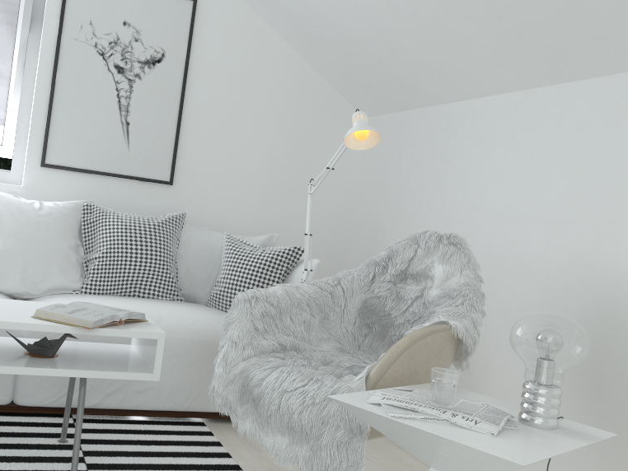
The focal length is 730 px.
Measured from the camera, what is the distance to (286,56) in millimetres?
4336

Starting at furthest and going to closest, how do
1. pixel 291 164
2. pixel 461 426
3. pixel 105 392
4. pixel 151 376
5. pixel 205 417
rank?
pixel 291 164
pixel 205 417
pixel 105 392
pixel 151 376
pixel 461 426

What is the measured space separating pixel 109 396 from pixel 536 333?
6.22ft

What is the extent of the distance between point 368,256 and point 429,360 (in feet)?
6.93

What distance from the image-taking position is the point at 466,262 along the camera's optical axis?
2.65 m

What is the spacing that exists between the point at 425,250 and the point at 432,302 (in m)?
0.23

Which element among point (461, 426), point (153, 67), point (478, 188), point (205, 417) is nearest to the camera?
point (461, 426)

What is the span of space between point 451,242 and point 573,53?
857 mm

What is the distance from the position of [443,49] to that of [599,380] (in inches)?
61.8

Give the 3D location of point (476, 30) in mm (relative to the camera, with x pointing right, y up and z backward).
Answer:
(669, 847, -3041)

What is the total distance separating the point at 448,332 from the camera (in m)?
2.25

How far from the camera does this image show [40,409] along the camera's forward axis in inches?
115

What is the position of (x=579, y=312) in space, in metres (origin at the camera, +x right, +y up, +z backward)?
(0.98, -0.28, -2.77)

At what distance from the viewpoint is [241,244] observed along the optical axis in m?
3.58

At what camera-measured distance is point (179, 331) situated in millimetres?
3127

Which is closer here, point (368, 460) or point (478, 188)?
point (368, 460)

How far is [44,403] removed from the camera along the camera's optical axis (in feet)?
9.50

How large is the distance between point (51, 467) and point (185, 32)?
100 inches

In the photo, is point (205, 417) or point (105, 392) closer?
point (105, 392)

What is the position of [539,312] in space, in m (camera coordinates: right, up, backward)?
(0.55, -0.19, -1.82)

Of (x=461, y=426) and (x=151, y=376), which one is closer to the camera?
(x=461, y=426)

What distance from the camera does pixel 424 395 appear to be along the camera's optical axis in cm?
188

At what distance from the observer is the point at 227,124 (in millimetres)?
4223
